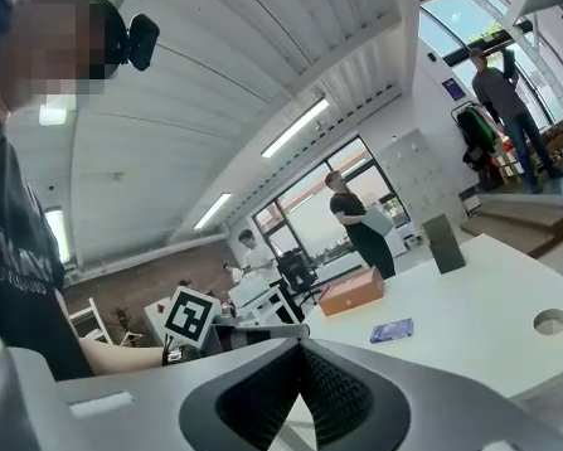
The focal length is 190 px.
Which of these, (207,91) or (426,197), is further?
(426,197)

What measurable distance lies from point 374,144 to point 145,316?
17.585ft

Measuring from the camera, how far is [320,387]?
0.240 ft

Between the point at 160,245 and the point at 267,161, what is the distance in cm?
298.1

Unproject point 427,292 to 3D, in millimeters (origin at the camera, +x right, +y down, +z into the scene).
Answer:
(405, 182, 420)

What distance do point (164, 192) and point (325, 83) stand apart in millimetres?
2881

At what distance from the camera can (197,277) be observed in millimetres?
4187

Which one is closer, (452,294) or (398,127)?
(452,294)

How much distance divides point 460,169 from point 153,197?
17.101 ft

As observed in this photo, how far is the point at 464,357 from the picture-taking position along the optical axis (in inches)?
7.14

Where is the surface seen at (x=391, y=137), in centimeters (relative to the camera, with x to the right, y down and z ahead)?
(207.4, -174.7, 320.7)

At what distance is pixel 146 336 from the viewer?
2.79 meters

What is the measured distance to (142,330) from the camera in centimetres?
281.1

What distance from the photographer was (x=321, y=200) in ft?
14.14

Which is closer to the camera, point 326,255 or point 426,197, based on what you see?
point 426,197

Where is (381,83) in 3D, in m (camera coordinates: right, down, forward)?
(1.733, -2.642, 2.813)

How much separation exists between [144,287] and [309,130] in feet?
14.48

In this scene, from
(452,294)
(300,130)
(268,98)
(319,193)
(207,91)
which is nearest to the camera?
(452,294)

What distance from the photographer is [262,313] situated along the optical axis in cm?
215.3

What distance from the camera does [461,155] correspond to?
2.51 m

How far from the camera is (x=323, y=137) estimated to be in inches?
151.09

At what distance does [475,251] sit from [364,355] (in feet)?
2.19

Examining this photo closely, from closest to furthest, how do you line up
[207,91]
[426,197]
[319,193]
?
[207,91] → [426,197] → [319,193]
